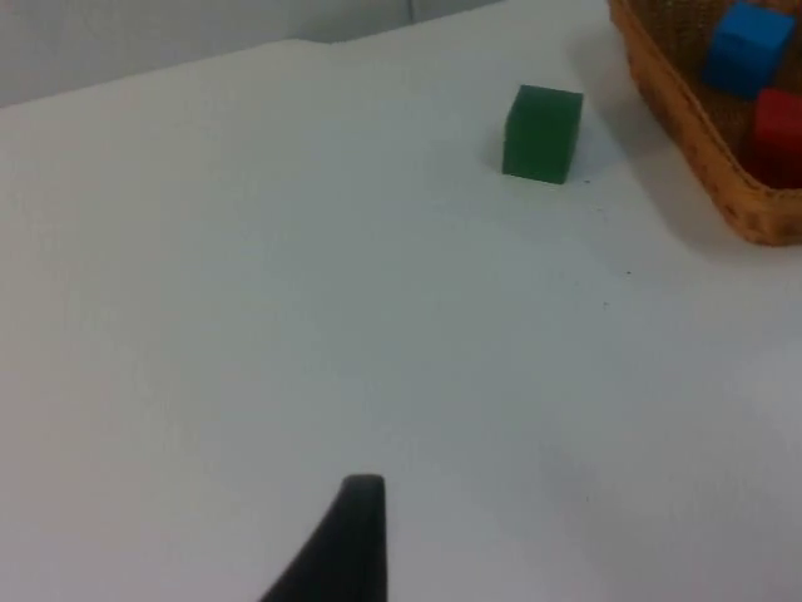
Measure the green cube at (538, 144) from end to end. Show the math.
Physical size ~ 6.8 cm
Edge pixels: (533, 180), (548, 88)
Size in the image = sqrt((548 - 533)**2 + (180 - 88)**2) = 93 px
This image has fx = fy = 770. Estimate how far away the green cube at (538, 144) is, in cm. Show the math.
Depth = focal length * physical size / size in the image = 770 * 6.8 / 93 = 56.3 cm
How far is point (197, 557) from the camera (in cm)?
40.9
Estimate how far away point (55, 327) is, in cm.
51.5
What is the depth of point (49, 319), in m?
0.52
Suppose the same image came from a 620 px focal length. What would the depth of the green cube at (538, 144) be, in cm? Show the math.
Depth = focal length * physical size / size in the image = 620 * 6.8 / 93 = 45.3 cm
